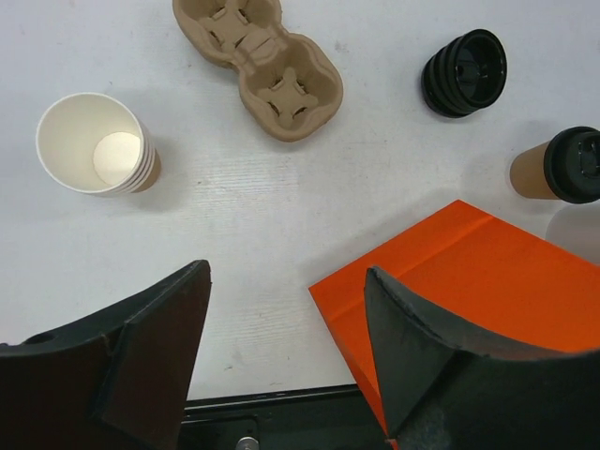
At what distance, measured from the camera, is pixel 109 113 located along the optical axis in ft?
1.16

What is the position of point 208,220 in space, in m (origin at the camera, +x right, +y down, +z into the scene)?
(-0.111, -0.011, 0.457)

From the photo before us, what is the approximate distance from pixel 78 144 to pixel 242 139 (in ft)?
0.59

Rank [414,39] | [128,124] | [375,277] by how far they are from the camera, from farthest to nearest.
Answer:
[414,39] > [128,124] > [375,277]

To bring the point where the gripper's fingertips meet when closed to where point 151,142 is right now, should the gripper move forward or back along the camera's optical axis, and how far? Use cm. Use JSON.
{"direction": "forward", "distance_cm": 20.5}

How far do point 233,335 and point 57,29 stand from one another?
424mm

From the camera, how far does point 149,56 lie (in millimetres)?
447

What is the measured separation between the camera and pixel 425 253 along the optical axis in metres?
0.40

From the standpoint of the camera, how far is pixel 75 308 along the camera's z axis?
438mm

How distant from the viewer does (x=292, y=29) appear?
470 millimetres

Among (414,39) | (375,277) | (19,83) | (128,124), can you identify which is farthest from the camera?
(414,39)

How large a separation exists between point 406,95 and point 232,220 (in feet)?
0.93

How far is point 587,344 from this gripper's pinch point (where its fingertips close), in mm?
250

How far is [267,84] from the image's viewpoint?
439mm

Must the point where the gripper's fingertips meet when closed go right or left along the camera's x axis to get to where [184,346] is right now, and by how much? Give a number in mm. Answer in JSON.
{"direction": "left", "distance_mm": 32}

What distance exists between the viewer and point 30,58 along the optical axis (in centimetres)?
42.9

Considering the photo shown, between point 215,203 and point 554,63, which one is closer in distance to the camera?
point 215,203

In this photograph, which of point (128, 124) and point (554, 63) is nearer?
point (128, 124)

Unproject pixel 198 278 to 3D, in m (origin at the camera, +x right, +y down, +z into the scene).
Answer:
(-0.036, 0.018, 0.133)

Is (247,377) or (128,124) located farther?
(247,377)

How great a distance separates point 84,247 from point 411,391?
0.45 meters

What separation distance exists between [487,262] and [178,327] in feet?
1.07

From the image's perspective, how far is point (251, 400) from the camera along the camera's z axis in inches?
18.32

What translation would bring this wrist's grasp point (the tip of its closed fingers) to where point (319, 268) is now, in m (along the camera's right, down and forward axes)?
(0.032, 0.033, 0.326)

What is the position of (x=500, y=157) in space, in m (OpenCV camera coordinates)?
(0.280, -0.099, 0.507)

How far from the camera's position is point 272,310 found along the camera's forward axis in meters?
0.47

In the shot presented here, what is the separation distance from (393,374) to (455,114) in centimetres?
44.5
